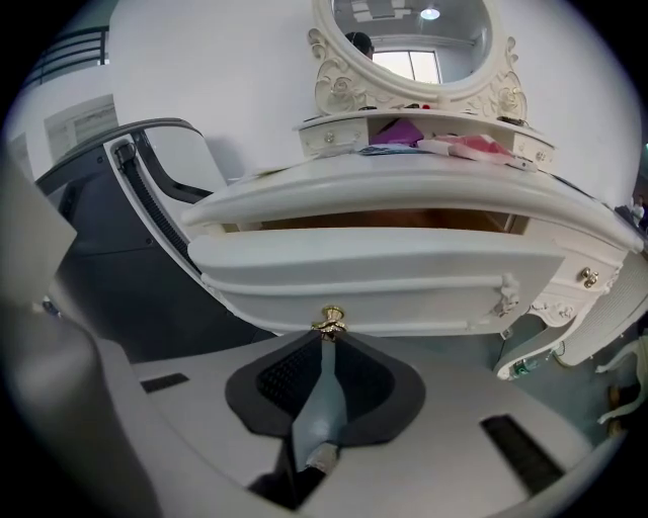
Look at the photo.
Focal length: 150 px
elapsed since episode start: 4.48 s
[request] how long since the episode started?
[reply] It has been 4.48 s since the episode started.
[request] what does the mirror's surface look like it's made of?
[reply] Glass
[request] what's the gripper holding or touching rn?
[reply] A gold drawer knob
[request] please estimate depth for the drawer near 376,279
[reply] 0.109m
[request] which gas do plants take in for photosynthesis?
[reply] Carbon dioxide
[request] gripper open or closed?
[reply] Looks closed
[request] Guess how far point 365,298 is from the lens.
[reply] 0.118m
